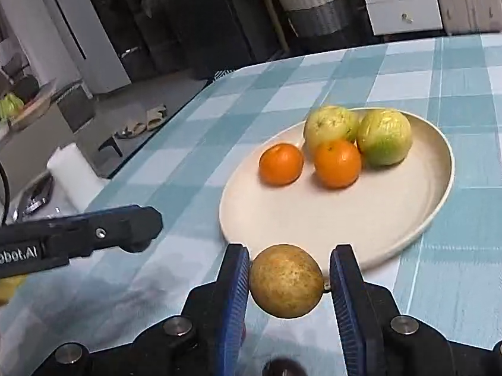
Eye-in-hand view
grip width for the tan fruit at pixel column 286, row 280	1.0 inches
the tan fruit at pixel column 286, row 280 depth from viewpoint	4.4 inches
